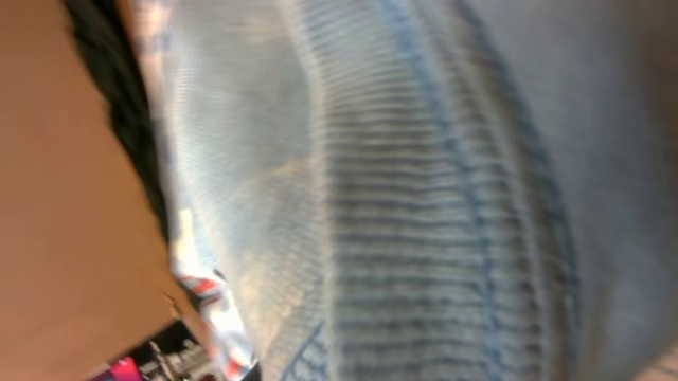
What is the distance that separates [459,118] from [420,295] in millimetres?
38

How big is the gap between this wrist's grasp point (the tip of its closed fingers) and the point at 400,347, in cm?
3.7

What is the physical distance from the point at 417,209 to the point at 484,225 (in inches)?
0.51

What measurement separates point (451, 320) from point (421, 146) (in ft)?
0.114

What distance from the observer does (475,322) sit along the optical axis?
6.2 cm

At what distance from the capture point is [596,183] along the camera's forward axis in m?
0.071

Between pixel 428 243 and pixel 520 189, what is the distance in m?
0.021

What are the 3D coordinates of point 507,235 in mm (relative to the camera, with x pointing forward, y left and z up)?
(64, -32, -9)

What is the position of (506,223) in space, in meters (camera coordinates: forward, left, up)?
(0.065, -0.032, -0.007)

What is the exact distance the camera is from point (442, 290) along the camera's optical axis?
6.3 cm

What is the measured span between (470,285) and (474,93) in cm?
4.1

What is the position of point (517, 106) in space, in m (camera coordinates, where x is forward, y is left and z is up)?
(0.074, -0.039, 0.018)

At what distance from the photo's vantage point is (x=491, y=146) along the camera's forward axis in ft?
0.233

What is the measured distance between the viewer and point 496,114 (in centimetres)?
7.3

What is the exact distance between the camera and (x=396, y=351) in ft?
0.198

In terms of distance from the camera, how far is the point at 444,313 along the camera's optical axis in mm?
62

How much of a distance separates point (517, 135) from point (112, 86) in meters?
0.411

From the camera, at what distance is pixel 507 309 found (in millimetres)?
61

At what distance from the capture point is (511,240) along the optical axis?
0.064 meters
